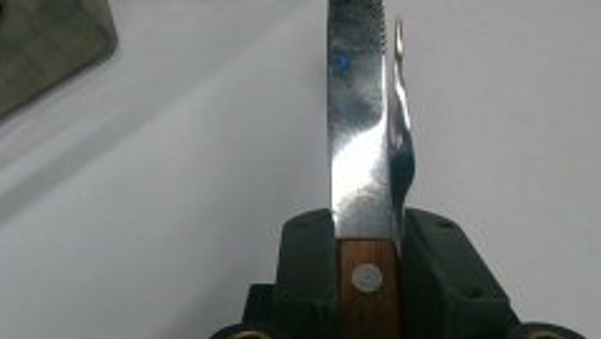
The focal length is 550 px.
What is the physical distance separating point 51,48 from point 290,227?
0.120 meters

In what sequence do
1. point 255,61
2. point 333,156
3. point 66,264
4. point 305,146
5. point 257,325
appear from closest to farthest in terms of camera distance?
1. point 257,325
2. point 333,156
3. point 66,264
4. point 305,146
5. point 255,61

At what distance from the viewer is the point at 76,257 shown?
0.154 meters

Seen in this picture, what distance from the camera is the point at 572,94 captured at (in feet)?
0.670

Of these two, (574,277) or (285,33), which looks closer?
(574,277)

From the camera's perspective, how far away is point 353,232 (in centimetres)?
9.7

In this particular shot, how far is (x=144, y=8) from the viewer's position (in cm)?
21.5

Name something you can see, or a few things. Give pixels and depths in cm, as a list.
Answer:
- knife [355,109]: 11.4 cm

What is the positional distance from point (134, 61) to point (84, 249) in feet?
0.246

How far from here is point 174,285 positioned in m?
0.151

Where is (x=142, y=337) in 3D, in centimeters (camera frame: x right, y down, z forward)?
(-4.2, 4.5, 14.2)

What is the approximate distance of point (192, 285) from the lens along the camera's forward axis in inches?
5.97

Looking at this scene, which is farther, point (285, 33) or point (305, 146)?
point (285, 33)

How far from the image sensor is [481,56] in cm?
21.3

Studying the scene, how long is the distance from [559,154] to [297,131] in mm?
91

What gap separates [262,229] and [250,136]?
0.035 m

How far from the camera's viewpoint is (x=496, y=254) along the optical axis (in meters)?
0.163

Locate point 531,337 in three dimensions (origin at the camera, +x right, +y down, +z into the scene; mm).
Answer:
(30, 22, 68)
